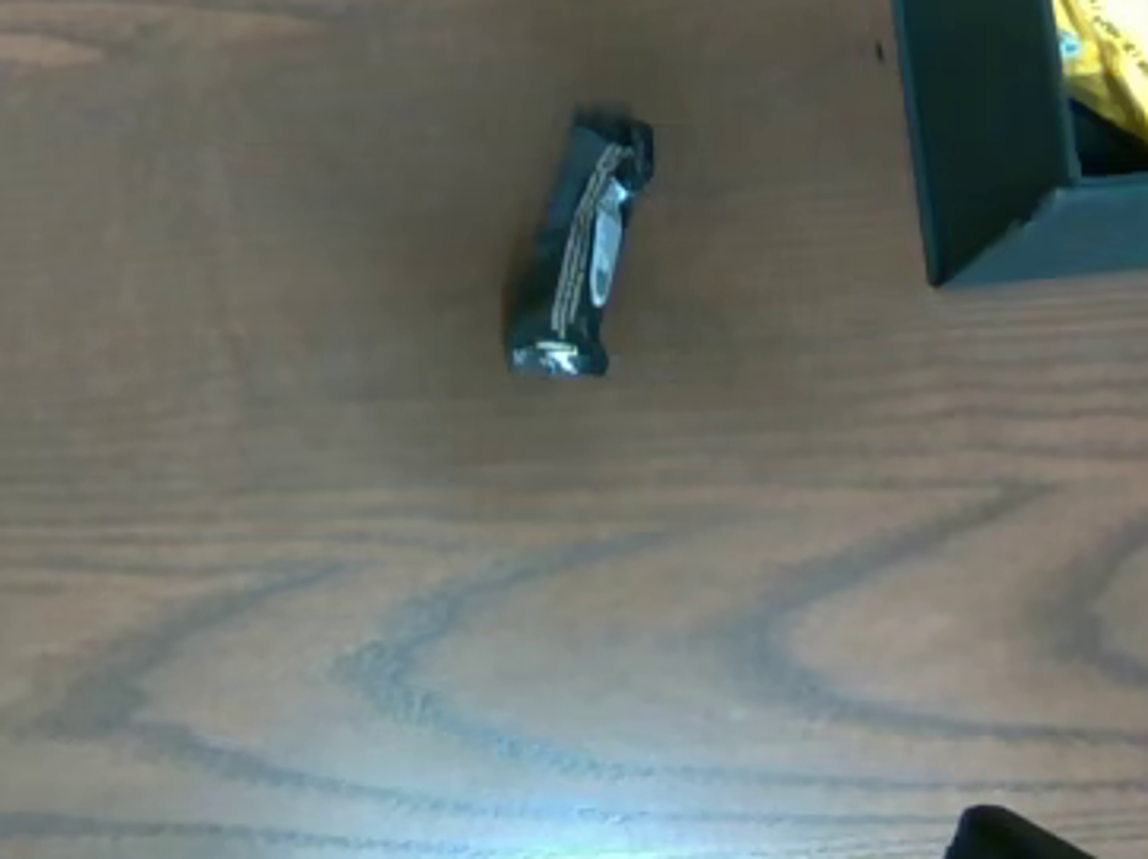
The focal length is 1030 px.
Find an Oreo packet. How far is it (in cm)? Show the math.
Location: (607, 166)
Endpoints: (550, 376), (610, 113)
Size in the image = √((610 − 550)² + (376 − 113)²) = 270 px
Actual size ≈ 8.3 cm
Distance = focal length × actual size / size in the image = 1030 × 8.3 / 270 = 31.7 cm
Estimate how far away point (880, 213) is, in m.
0.321
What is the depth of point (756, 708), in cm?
31.0
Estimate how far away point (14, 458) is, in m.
0.336
